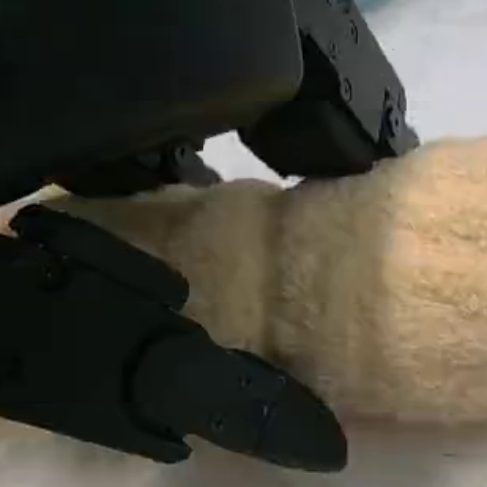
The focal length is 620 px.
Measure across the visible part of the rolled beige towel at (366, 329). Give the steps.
True size ≈ 5.1 cm
Edge pixels: (351, 176), (376, 416)
Size in pixels = √((376 − 351)² + (416 − 176)²) = 241 px
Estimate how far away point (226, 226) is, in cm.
12.8
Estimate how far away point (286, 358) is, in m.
0.13
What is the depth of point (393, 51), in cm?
27.2
